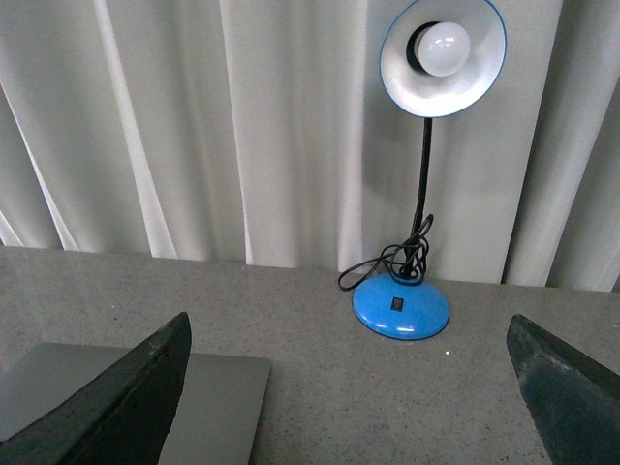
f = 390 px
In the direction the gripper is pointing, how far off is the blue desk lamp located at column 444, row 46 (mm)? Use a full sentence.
The remaining forward travel before the fingers are even with the blue desk lamp located at column 444, row 46 is 328mm.
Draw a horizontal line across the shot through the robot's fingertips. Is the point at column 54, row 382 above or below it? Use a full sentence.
In the shot, the point at column 54, row 382 is below the robot's fingertips.
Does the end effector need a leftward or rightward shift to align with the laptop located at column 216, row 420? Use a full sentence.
In the photo, the laptop located at column 216, row 420 is found to the left of the gripper.
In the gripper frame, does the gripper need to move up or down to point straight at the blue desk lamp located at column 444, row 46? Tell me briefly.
It's up in the gripper's frame.
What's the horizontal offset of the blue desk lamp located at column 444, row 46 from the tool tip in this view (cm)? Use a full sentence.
The left/right gap between the gripper fingers and the blue desk lamp located at column 444, row 46 measures 11.7cm to the right.
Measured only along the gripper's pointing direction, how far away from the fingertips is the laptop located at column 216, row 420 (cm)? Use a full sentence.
Along the gripper's pointing direction, the laptop located at column 216, row 420 lies ahead of the fingertips by 17.0cm.
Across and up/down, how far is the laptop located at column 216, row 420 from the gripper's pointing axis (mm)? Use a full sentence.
It's 105mm to the left and 291mm down in the gripper's frame.
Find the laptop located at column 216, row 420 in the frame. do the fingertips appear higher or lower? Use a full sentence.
In the frame, the fingertips appear higher than the laptop located at column 216, row 420.
